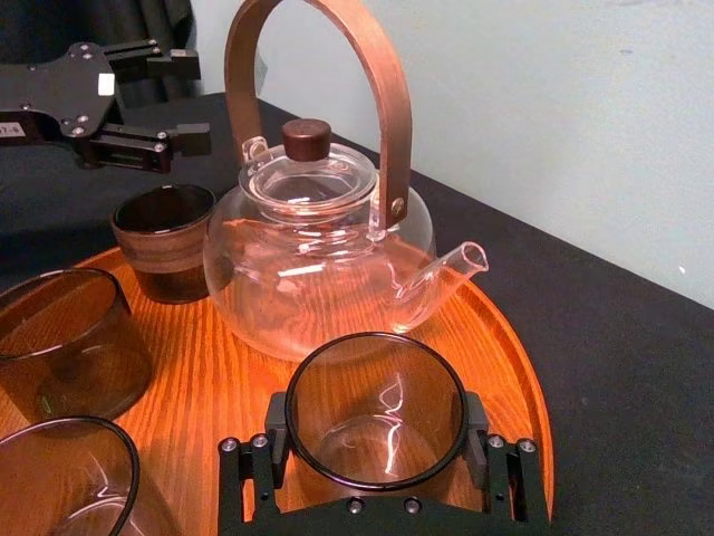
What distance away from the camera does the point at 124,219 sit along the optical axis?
29.0 cm

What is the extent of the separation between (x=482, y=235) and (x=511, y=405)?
17.8 centimetres

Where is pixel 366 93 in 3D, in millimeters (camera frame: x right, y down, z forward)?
(8, -209, 505)

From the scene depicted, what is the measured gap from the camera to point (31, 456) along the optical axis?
0.532 feet

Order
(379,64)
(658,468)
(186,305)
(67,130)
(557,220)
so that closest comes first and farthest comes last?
(379,64), (658,468), (67,130), (186,305), (557,220)

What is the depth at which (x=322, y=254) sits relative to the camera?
0.220 metres

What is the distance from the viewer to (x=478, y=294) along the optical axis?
280 mm

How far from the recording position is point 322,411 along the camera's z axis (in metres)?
0.190

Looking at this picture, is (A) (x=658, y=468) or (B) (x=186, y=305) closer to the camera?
(A) (x=658, y=468)

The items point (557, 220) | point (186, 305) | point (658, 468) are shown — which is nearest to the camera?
point (658, 468)

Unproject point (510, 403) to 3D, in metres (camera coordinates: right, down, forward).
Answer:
(0.079, 0.068, 0.230)

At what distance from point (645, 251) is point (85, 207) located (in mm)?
497

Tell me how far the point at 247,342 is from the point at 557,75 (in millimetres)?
293

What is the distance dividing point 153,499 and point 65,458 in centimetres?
4.8

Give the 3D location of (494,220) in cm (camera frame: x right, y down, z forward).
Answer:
(12.0, -4.8, 39.1)

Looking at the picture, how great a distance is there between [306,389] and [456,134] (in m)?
0.326

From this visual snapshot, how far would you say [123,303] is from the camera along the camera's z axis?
8.74 inches

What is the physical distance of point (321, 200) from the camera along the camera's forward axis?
22.4 cm

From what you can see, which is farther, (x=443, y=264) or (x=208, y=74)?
(x=208, y=74)

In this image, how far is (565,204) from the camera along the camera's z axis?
0.362 m

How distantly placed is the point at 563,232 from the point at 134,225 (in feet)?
1.103

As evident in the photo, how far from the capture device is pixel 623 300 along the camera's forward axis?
0.300 meters

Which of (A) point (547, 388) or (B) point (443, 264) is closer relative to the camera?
(B) point (443, 264)
